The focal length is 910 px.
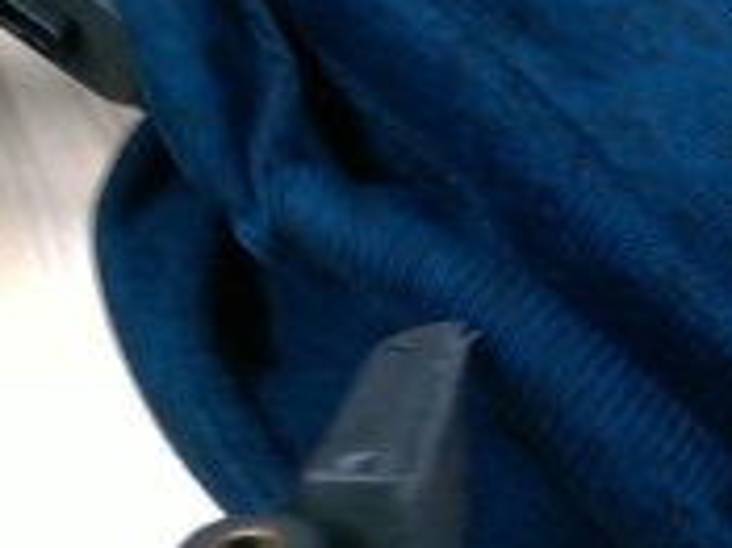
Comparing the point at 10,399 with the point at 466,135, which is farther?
the point at 10,399

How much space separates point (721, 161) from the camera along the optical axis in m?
0.140

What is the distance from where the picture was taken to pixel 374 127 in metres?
0.145

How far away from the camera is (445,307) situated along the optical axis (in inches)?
4.25

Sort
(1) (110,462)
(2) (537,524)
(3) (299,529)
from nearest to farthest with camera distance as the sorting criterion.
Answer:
(3) (299,529) < (2) (537,524) < (1) (110,462)

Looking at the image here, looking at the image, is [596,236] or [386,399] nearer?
[386,399]

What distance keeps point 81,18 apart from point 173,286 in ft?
0.164

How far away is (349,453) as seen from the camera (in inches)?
2.89

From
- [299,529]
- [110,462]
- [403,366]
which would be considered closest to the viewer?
[299,529]

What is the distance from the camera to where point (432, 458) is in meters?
0.073

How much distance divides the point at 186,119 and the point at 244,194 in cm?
1.5

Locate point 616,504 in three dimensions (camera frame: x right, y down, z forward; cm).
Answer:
(2.7, 2.5, 9.3)

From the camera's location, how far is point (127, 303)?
174 mm

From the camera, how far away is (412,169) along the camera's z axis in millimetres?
138

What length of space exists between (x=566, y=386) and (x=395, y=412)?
26 mm

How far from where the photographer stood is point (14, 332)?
0.229m

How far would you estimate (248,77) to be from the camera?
0.150 m

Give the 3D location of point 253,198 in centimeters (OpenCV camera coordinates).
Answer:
(-1.5, -1.0, 13.3)

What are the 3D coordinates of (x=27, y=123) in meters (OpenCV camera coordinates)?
(-0.092, -0.042, 0.279)

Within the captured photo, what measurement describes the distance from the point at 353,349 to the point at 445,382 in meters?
0.061

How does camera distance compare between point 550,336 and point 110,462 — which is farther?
point 110,462

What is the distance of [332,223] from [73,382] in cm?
11.5

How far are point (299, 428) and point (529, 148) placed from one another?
0.058 meters
